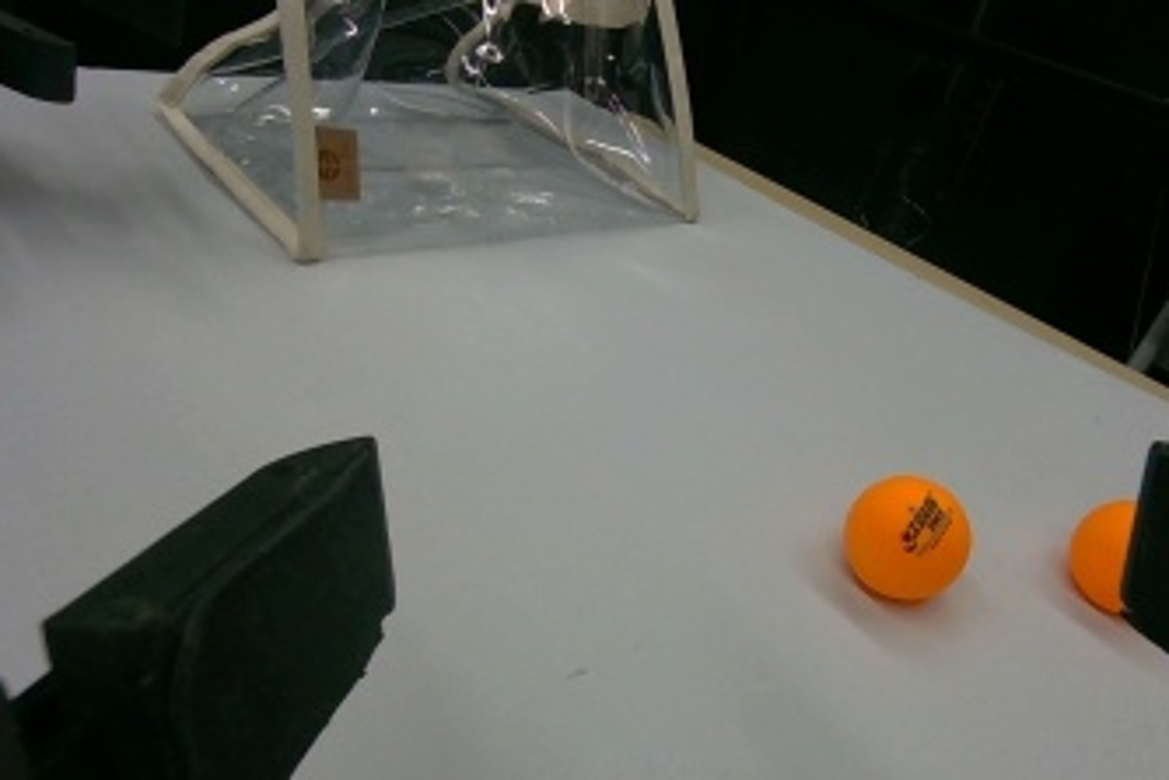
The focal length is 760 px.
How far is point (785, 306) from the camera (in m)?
0.424
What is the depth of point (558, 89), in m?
0.472
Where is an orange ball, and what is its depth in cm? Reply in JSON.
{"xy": [908, 533], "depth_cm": 23.1}
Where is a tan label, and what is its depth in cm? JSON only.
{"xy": [334, 138], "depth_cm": 33.3}
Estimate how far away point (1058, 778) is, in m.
0.208
